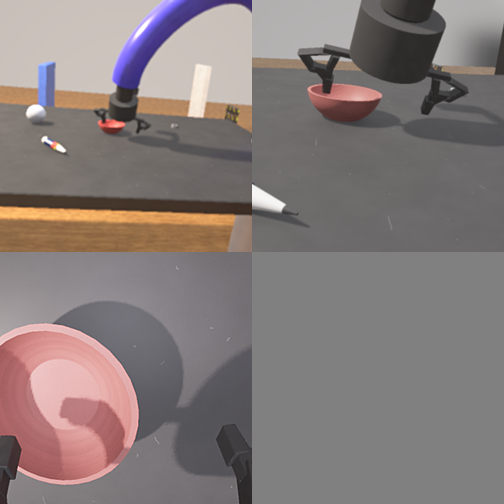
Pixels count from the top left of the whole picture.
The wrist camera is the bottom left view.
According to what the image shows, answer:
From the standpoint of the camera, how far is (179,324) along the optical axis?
11.8 cm

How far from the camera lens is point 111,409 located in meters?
0.121

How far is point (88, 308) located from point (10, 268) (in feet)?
0.169

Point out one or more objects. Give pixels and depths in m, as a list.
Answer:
- bowl [56,402]: 0.127 m

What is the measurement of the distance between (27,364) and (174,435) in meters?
0.094

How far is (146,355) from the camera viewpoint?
12.3 centimetres

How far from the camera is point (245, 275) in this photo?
0.359ft

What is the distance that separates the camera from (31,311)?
11.7cm

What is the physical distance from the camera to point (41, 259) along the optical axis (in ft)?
0.356

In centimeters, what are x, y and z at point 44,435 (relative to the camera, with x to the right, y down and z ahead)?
(-4.7, 3.4, 12.9)

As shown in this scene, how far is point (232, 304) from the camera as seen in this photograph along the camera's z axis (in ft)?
0.376

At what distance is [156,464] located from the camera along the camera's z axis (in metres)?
0.143

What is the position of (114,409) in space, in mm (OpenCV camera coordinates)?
(-6, 16, 119)
